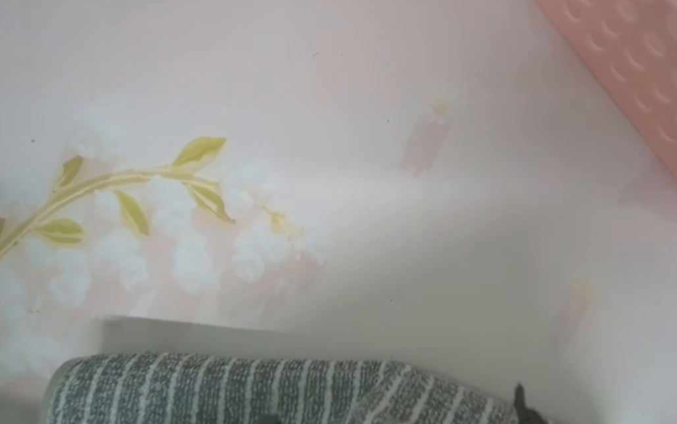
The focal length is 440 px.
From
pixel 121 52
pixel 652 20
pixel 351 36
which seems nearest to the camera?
pixel 652 20

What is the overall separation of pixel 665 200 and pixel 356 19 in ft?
0.550

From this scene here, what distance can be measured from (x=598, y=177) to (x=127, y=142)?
0.784 feet

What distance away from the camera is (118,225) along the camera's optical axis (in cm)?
25.2

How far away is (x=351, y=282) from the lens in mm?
221

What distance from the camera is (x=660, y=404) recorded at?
18.7 centimetres

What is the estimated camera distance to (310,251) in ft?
0.742

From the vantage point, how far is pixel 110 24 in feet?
0.835

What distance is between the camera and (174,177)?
243 millimetres

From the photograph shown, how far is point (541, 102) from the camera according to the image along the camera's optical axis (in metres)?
0.198

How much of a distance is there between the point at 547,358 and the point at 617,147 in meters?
0.097

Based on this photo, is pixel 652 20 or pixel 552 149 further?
pixel 552 149

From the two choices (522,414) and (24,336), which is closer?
(522,414)

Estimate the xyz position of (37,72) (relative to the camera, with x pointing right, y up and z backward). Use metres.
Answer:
(-0.164, 0.073, -0.266)

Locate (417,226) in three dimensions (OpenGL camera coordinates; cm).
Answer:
(4.0, -0.6, -21.3)

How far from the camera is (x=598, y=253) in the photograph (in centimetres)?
19.2

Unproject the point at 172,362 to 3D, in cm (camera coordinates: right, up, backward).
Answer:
(-7.6, -6.5, -22.4)

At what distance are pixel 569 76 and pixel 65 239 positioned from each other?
0.891ft

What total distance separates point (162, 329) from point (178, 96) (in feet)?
0.370

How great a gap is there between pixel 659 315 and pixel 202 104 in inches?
9.53

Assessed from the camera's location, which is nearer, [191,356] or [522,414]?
[522,414]

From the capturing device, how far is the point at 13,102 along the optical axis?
0.269 meters

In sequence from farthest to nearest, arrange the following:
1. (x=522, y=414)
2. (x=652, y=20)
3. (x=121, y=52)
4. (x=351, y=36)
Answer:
(x=121, y=52)
(x=351, y=36)
(x=522, y=414)
(x=652, y=20)
